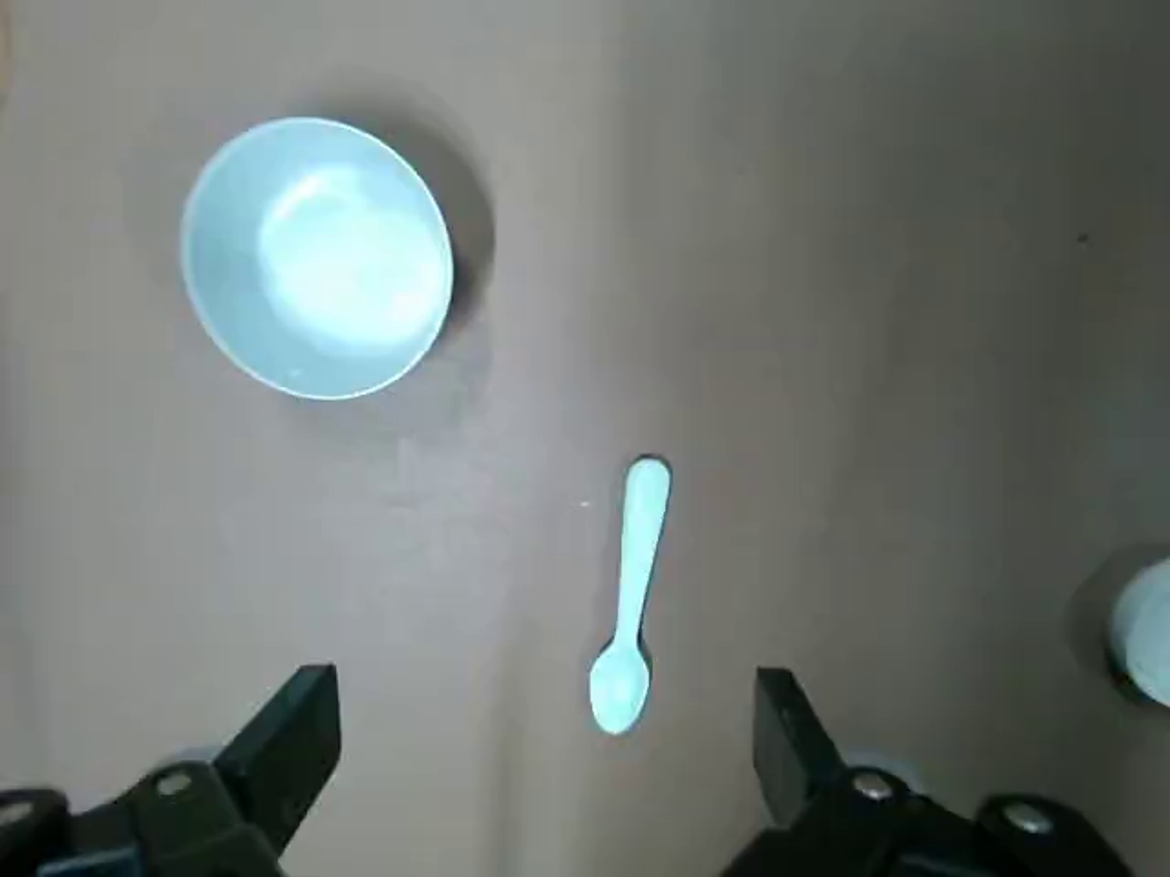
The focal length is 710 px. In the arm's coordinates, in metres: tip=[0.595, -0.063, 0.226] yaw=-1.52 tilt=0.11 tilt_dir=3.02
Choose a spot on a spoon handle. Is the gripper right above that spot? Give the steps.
Spoon handle: at (648, 479)
Where the gripper would land: (587, 444)
Error right in the picture ≈ 0.032 m
Error up in the picture ≈ -0.018 m
Picture right, in the arm's axes = (cos(yaw), sin(yaw)) = (cos(-1.52), sin(-1.52)) = (0.051, -0.999)
Picture up, in the arm's axes = (-sin(yaw), cos(yaw)) = (0.999, 0.051)
Move = error right × picture right + error up × picture up = 0.032 × (0.051, -0.999) + (-0.018) × (0.999, 0.051) = (-0.016, -0.033) m
Target = tip + move = (0.595, -0.063) + (-0.016, -0.033) = (0.579, -0.096) m
Distance to move = √((-0.016)² + (-0.033)²) = 0.037 m
Lined up (within 0.02 m)? 0.037 ≥ 0.02, so no
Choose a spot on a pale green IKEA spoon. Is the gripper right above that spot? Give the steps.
Pale green IKEA spoon: at (618, 676)
Where the gripper would land: (587, 444)
Error right in the picture ≈ 0.017 m
Error up in the picture ≈ -0.133 m
Picture right, in the arm's axes = (cos(yaw), sin(yaw)) = (cos(-1.52), sin(-1.52)) = (0.051, -0.999)
Picture up, in the arm's axes = (-sin(yaw), cos(yaw)) = (0.999, 0.051)
Move = error right × picture right + error up × picture up = 0.017 × (0.051, -0.999) + (-0.133) × (0.999, 0.051) = (-0.132, -0.024) m
Target = tip + move = (0.595, -0.063) + (-0.132, -0.024) = (0.463, -0.087) m
Distance to move = √((-0.132)² + (-0.024)²) = 0.134 m
Lined up (within 0.02 m)? 0.134 ≥ 0.02, so no
